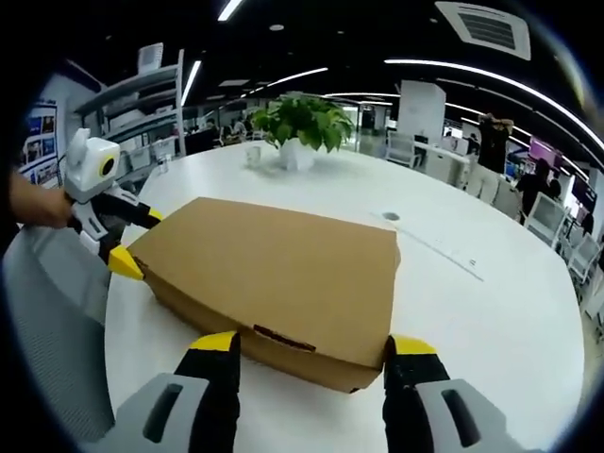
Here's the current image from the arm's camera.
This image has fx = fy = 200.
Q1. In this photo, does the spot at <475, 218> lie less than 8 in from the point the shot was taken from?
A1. No

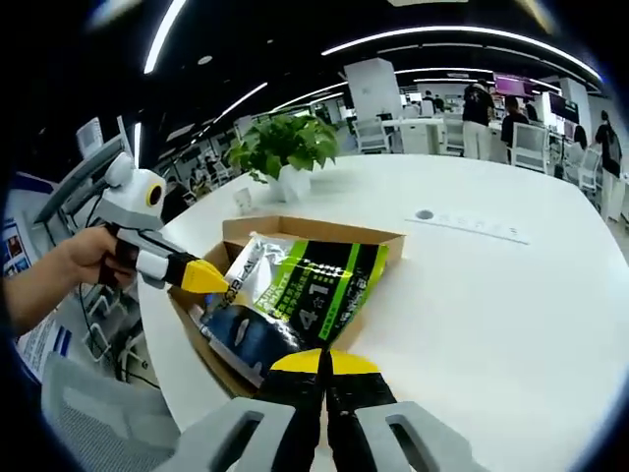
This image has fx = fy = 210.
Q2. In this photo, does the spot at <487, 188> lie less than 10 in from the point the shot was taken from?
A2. No

